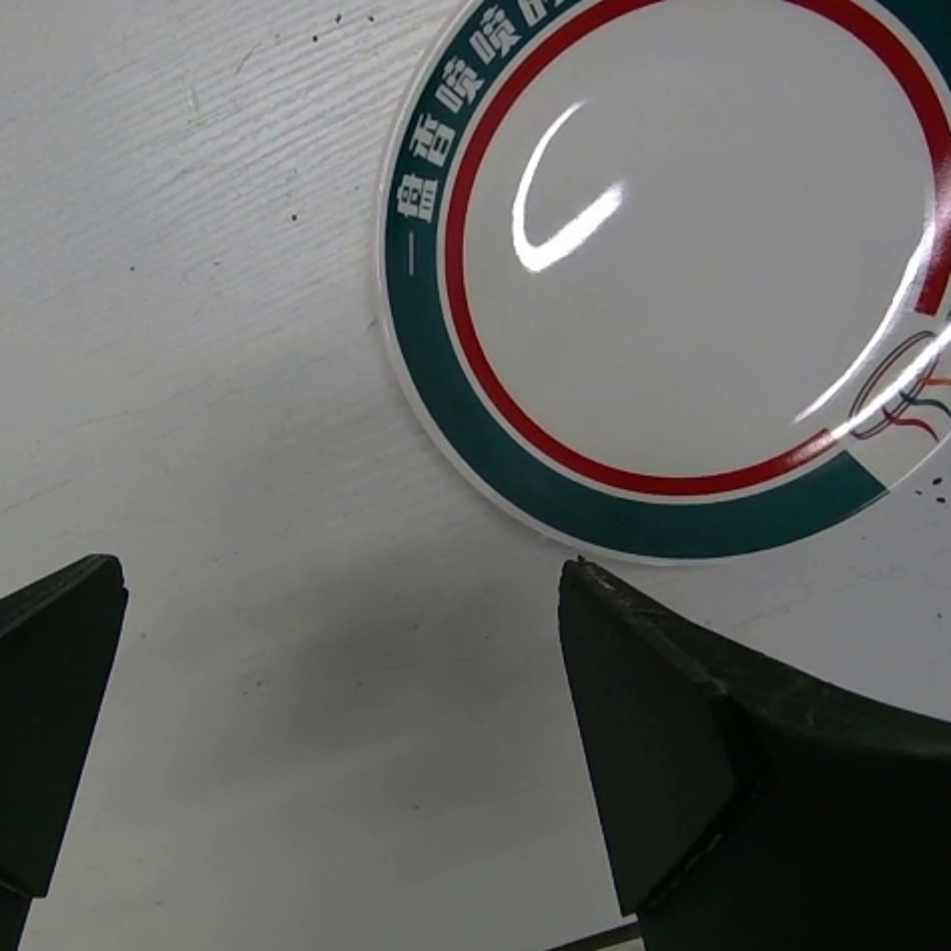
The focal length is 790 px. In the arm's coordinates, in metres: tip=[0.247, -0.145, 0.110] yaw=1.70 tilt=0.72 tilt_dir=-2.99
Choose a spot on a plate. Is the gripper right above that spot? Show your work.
Plate: at (703, 239)
Going straight down, the gripper lands at: (356, 488)
Error right in the image ~ 0.099 m
Error up in the image ~ 0.075 m
Image right, in the arm's axes = (cos(yaw), sin(yaw)) = (cos(1.70), sin(1.70)) = (-0.129, 0.992)
Image up, in the arm's axes = (-sin(yaw), cos(yaw)) = (-0.992, -0.129)
Move = error right * image right + error up * image up = 0.099 * (-0.129, 0.992) + 0.075 * (-0.992, -0.129) = (-0.087, 0.089) m
Target = tip + move = (0.247, -0.145) + (-0.087, 0.089) = (0.160, -0.056) m
Distance to move = sqrt((-0.087)**2 + 0.089**2) = 0.124 m
Lined up (within 0.02 m)? 0.124 >= 0.02, so no
